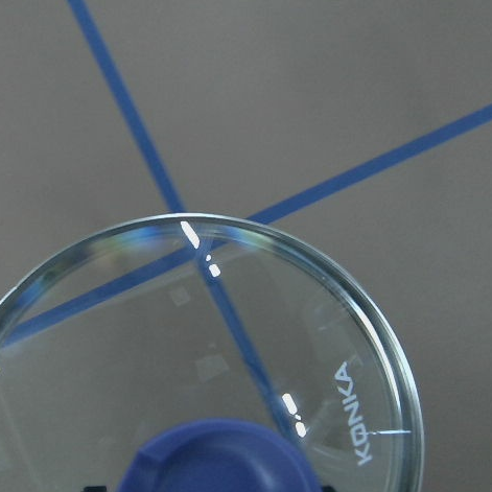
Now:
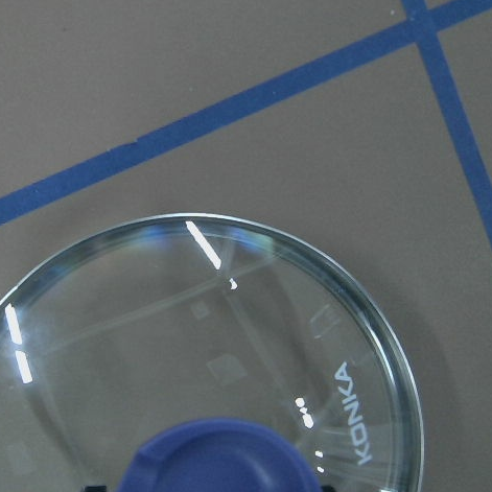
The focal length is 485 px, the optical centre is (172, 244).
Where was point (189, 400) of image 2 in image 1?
out of view
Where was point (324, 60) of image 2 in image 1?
[114, 282]
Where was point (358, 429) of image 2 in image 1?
moved
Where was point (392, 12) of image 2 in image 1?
[158, 250]
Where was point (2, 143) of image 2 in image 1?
out of view
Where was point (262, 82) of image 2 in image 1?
[75, 296]
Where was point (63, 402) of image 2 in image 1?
out of view
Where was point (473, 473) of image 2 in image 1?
out of view
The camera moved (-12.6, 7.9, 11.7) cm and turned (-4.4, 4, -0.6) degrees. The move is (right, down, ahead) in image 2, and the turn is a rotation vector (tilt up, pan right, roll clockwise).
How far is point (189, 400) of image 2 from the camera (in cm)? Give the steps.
Same point in image 1: out of view, so can't triangulate
Depth ≈ 21.0 cm
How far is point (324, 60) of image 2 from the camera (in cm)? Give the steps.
Same point in image 1: (114, 282)
Lens distortion: small
Without the rotation = (114, 282) rotated by (4.4, -4, 0.6) degrees = (79, 244)
Parallax in x = 79 - 324 = -245 px
Pixels from centre = 79 - 172 = -93 px
Depth = (focal length × move right - pixels from centre × move ahead) / parallax = (485 × (-12.6) - (-93) × 11.7) / (-245) = (-6111 - (-1088.1)) / (-245) = -5022.9 / (-245) = 20.5 cm
